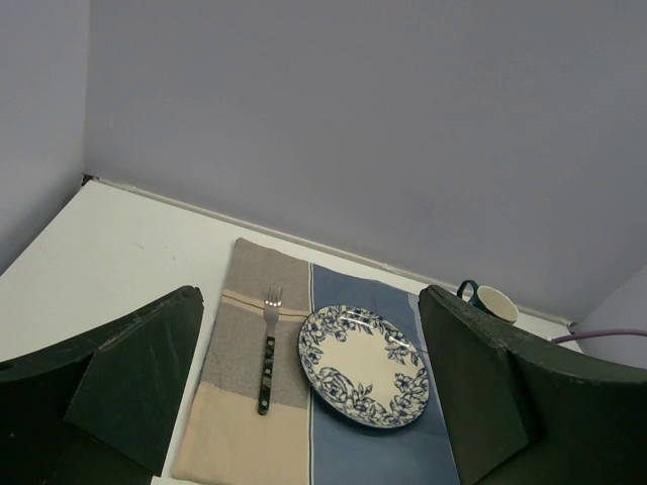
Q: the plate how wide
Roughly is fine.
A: approx. 21 cm
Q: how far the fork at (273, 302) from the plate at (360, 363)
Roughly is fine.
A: approx. 16 cm
